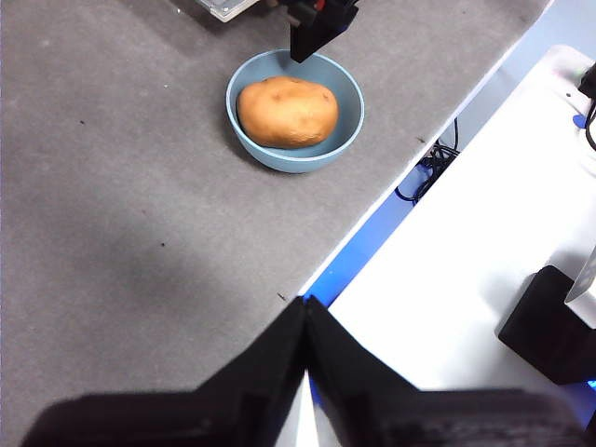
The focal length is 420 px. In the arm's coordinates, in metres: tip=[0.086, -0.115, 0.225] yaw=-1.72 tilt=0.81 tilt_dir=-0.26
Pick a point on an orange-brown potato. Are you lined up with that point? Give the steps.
Orange-brown potato: at (286, 112)
Where the gripper would land if it went straight down: (276, 387)
Offset right in the image ≈ 0.002 m
Offset up in the image ≈ 0.222 m
Image right, in the arm's axes = (cos(yaw), sin(yaw)) = (cos(-1.72), sin(-1.72)) = (-0.149, -0.989)
Image up, in the arm's axes = (-sin(yaw), cos(yaw)) = (0.989, -0.149)
Move = offset right * image right + offset up * image up = 0.002 * (-0.149, -0.989) + 0.222 * (0.989, -0.149) = (0.219, -0.035) m
Goal = tip + move = (0.086, -0.115) + (0.219, -0.035) = (0.305, -0.150) m
Length of the move = sqrt(0.219^2 + (-0.035)^2) = 0.222 m
Lined up (within 0.02 m)? 0.222 >= 0.02, so no
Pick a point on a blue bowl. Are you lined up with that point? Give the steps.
Blue bowl: at (347, 130)
Where the gripper would land if it went straight down: (276, 387)
Offset right in the image ≈ 0.058 m
Offset up in the image ≈ 0.213 m
Image right, in the arm's axes = (cos(yaw), sin(yaw)) = (cos(-1.72), sin(-1.72)) = (-0.149, -0.989)
Image up, in the arm's axes = (-sin(yaw), cos(yaw)) = (0.989, -0.149)
Move = offset right * image right + offset up * image up = 0.058 * (-0.149, -0.989) + 0.213 * (0.989, -0.149) = (0.202, -0.089) m
Goal = tip + move = (0.086, -0.115) + (0.202, -0.089) = (0.288, -0.204) m
Length of the move = sqrt(0.202^2 + (-0.089)^2) = 0.221 m
Lined up (within 0.02 m)? 0.221 >= 0.02, so no
